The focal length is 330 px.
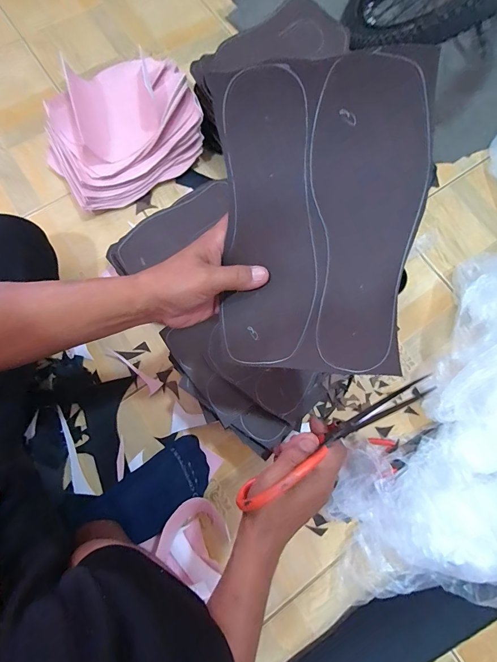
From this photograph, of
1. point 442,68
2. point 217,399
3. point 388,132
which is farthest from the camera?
point 442,68

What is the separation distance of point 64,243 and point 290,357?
1.724 feet

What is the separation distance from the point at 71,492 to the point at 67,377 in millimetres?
178

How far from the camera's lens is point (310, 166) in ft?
0.886

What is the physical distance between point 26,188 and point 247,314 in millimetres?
605

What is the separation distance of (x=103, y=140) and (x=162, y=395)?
47.2cm

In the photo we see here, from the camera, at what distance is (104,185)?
1.940 ft

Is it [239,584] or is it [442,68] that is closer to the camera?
[239,584]

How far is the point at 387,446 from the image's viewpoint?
54.1cm

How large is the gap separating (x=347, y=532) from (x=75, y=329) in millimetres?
493

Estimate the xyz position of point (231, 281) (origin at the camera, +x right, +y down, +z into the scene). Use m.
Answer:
(-0.016, -0.045, 0.294)

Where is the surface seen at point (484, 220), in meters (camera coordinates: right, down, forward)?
(0.483, -0.227, 0.668)

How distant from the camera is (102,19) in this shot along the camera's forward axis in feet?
2.440

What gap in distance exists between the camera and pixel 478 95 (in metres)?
0.737

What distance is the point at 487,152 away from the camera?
0.692m

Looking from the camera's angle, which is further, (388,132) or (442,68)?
(442,68)

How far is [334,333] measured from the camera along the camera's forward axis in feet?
0.988

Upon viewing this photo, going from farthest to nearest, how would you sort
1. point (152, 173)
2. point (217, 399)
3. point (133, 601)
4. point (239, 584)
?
point (152, 173) > point (217, 399) > point (239, 584) > point (133, 601)

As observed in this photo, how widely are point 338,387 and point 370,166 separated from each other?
0.386 m

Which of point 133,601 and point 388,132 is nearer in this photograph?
point 133,601

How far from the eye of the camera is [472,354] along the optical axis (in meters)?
0.509

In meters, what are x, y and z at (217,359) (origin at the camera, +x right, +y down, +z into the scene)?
(-0.042, 0.038, 0.448)

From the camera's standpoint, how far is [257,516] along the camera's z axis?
29.5 centimetres
